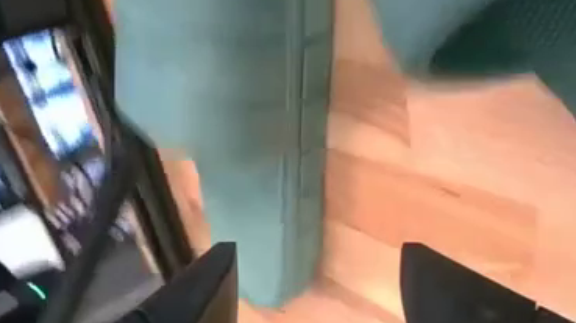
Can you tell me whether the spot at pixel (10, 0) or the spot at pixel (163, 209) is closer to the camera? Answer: the spot at pixel (10, 0)
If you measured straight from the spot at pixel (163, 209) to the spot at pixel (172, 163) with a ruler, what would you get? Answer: 64 mm
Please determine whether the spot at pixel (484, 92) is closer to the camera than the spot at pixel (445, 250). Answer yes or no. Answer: yes
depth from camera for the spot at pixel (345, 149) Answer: 227 mm
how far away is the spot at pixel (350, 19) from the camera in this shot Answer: 191 mm
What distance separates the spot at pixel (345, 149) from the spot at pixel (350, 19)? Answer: 60 mm
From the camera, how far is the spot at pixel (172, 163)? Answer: 426 mm
